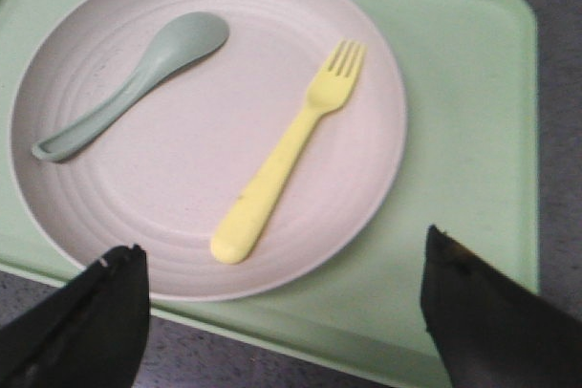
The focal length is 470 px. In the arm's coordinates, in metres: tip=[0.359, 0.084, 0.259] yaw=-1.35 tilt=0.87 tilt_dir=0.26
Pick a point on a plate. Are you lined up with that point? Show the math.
Plate: pixel (156, 183)
Where the gripper would land if lowered vertically: (298, 346)
Offset right in the image: about -0.080 m
Offset up in the image: about 0.091 m
Image right, in the arm's axes = (cos(yaw), sin(yaw)) = (cos(-1.35), sin(-1.35)) = (0.219, -0.976)
Image up, in the arm's axes = (-sin(yaw), cos(yaw)) = (0.976, 0.219)
Move = offset right * image right + offset up * image up = -0.080 * (0.219, -0.976) + 0.091 * (0.976, 0.219) = (0.071, 0.098) m
New position = tip + move = (0.359, 0.084) + (0.071, 0.098) = (0.430, 0.182) m
Length of the move = sqrt(0.071^2 + 0.098^2) = 0.121 m
Lined up (within 0.02 m)? 0.121 >= 0.02, so no
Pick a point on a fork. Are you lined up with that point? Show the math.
Fork: pixel (241, 227)
Where the gripper would land if lowered vertically: (298, 346)
Offset right in the image: about -0.028 m
Offset up in the image: about 0.059 m
Image right, in the arm's axes = (cos(yaw), sin(yaw)) = (cos(-1.35), sin(-1.35)) = (0.219, -0.976)
Image up, in the arm's axes = (-sin(yaw), cos(yaw)) = (0.976, 0.219)
Move = offset right * image right + offset up * image up = -0.028 * (0.219, -0.976) + 0.059 * (0.976, 0.219) = (0.051, 0.040) m
New position = tip + move = (0.359, 0.084) + (0.051, 0.040) = (0.410, 0.124) m
Length of the move = sqrt(0.051^2 + 0.040^2) = 0.065 m
Lined up (within 0.02 m)? 0.065 >= 0.02, so no
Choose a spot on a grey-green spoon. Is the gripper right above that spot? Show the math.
Grey-green spoon: pixel (194, 34)
Where the gripper would land if lowered vertically: (298, 346)
Offset right in the image: about -0.060 m
Offset up in the image: about 0.187 m
Image right, in the arm's axes = (cos(yaw), sin(yaw)) = (cos(-1.35), sin(-1.35)) = (0.219, -0.976)
Image up, in the arm's axes = (-sin(yaw), cos(yaw)) = (0.976, 0.219)
Move = offset right * image right + offset up * image up = -0.060 * (0.219, -0.976) + 0.187 * (0.976, 0.219) = (0.169, 0.100) m
New position = tip + move = (0.359, 0.084) + (0.169, 0.100) = (0.528, 0.184) m
Length of the move = sqrt(0.169^2 + 0.100^2) = 0.196 m
Lined up (within 0.02 m)? 0.196 >= 0.02, so no
